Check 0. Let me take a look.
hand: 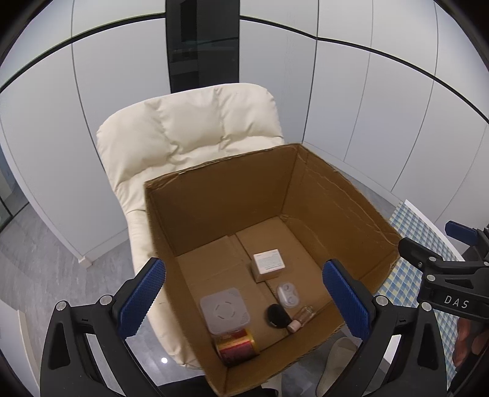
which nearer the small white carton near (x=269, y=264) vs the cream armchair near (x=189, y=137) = small white carton
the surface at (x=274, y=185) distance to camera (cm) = 39
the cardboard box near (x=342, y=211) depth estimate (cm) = 30
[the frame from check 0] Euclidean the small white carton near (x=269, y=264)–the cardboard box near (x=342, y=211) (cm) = 17
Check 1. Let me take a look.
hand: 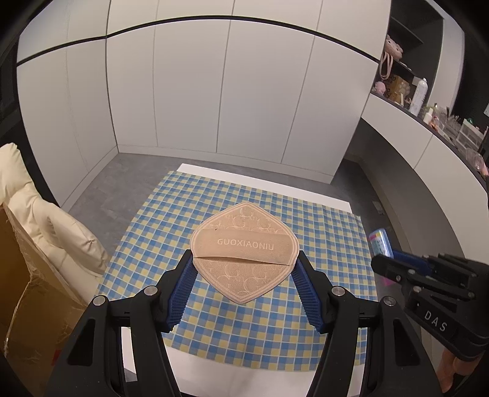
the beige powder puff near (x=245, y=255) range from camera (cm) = 11
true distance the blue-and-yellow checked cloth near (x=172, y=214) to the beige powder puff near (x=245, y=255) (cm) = 34
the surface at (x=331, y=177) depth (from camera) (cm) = 134
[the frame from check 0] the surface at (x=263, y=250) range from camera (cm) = 42
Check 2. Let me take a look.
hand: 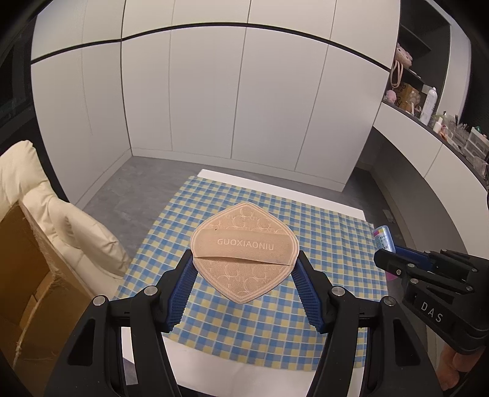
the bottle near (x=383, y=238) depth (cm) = 15
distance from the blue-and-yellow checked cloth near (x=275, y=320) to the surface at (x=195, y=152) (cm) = 127
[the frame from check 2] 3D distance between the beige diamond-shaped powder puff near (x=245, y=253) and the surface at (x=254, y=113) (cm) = 114
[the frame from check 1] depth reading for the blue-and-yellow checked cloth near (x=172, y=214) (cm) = 41
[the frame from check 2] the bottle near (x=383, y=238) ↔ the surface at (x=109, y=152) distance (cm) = 156
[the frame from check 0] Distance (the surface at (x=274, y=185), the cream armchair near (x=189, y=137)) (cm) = 25
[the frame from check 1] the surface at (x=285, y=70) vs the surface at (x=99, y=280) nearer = surface at (x=99, y=280)
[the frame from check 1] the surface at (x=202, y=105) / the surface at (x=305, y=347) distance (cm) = 125
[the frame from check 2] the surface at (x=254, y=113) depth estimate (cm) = 107
